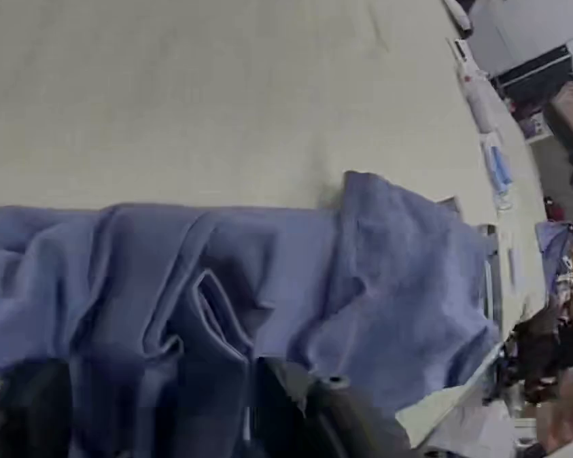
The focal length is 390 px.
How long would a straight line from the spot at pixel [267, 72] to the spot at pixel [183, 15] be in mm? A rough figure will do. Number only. 61
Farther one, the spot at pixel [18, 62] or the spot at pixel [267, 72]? spot at pixel [267, 72]
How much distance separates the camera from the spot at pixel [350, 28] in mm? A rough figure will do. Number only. 326
